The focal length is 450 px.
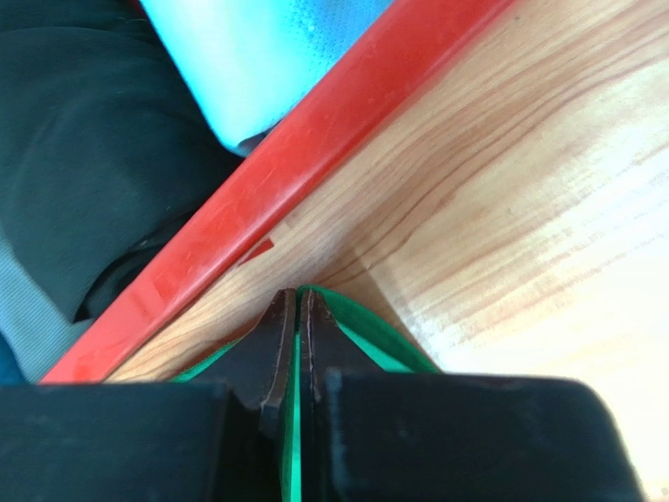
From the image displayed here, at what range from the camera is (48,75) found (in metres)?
0.13

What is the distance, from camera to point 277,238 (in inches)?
7.24

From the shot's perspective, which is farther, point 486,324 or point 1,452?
point 486,324

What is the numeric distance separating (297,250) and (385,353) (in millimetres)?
52

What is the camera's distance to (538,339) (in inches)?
6.16

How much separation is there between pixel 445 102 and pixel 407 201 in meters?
0.04

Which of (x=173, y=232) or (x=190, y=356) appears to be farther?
(x=190, y=356)

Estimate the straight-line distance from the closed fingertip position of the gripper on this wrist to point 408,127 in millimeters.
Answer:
70

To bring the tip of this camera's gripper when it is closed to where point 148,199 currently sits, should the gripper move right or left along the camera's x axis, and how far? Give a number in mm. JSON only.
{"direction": "left", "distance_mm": 40}

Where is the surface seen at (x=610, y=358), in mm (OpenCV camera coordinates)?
(88, 34, 150)

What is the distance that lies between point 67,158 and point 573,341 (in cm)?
16.9

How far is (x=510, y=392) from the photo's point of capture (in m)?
0.04

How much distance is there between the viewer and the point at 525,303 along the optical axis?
0.15 meters

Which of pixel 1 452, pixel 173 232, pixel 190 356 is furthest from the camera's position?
pixel 190 356

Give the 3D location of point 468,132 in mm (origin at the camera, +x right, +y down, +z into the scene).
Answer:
(43, -38, 149)

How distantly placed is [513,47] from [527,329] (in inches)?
3.55

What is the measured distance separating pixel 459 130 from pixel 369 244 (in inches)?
1.98

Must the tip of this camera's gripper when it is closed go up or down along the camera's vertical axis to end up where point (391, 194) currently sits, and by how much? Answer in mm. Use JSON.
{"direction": "up", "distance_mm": 37}

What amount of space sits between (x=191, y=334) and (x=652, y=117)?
0.19 metres

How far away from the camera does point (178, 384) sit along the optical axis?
33 mm

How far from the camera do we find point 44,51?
0.13 meters

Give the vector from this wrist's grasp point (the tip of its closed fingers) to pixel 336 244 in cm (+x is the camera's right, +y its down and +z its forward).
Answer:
(1.4, -1.9, 2.6)

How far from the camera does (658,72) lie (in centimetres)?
12.8

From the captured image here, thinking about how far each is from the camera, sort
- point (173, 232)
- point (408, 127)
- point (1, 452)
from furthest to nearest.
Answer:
point (408, 127)
point (173, 232)
point (1, 452)

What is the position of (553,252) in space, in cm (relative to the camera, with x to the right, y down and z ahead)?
(6.9, 0.1, 14.8)

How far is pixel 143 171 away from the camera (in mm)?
127

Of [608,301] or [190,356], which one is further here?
[190,356]
